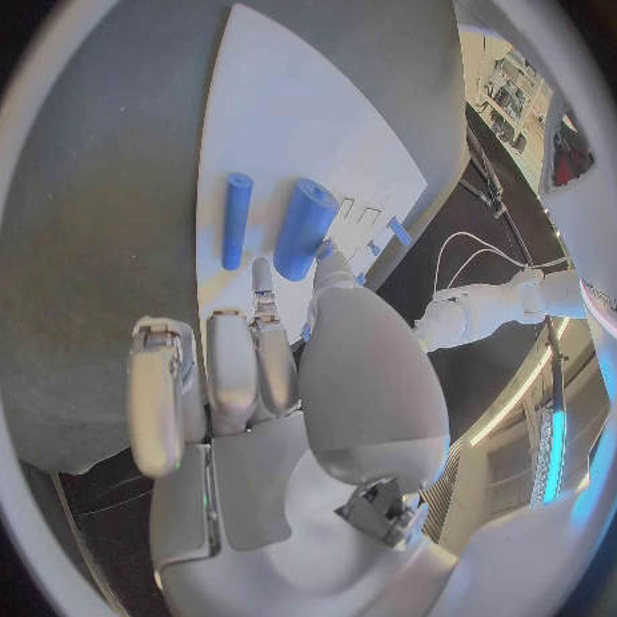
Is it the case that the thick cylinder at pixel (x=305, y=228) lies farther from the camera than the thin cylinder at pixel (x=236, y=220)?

yes

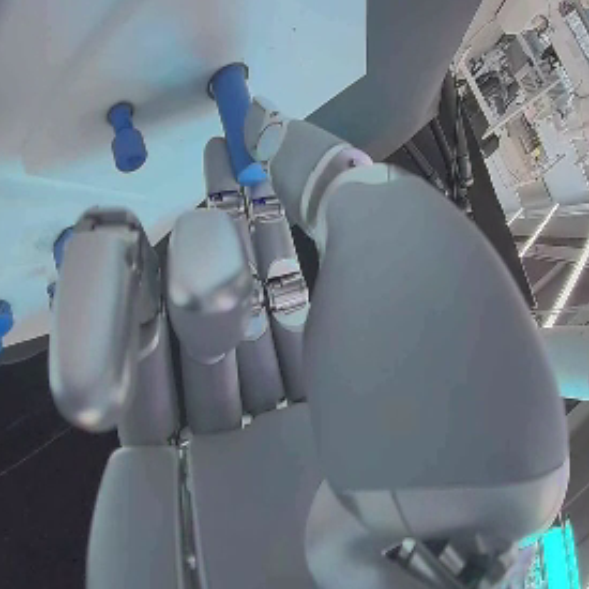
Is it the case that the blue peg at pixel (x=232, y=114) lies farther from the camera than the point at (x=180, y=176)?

no

